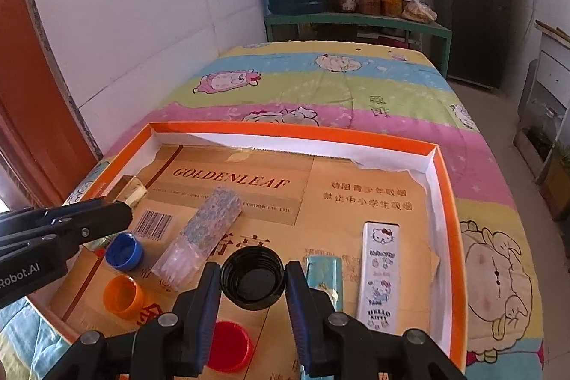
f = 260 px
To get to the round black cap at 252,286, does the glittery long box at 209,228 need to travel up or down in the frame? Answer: down
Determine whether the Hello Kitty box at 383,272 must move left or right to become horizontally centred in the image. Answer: left
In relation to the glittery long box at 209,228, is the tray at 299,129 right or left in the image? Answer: right
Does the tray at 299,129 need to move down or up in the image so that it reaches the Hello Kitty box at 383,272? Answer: down
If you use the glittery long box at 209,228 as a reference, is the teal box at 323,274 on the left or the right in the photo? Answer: right
